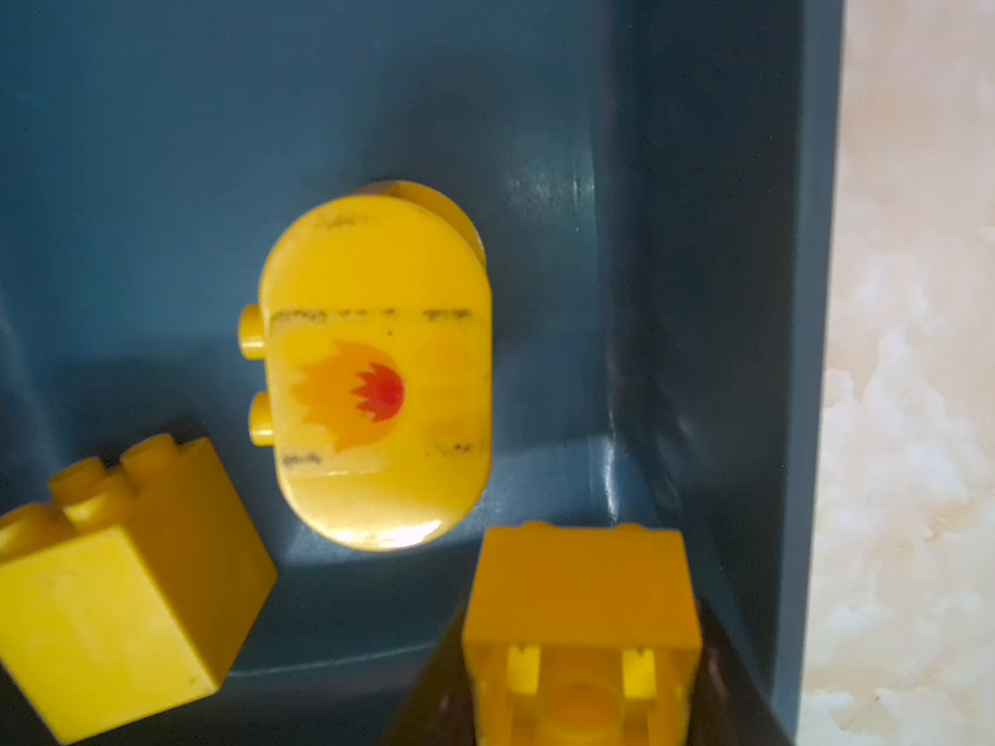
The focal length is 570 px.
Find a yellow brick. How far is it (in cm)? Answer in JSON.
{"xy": [580, 594], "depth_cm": 8.1}
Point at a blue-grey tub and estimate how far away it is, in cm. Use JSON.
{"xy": [812, 263], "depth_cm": 7.4}
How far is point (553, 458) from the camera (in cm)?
14.7
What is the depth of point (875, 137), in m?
0.141
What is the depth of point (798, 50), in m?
0.068
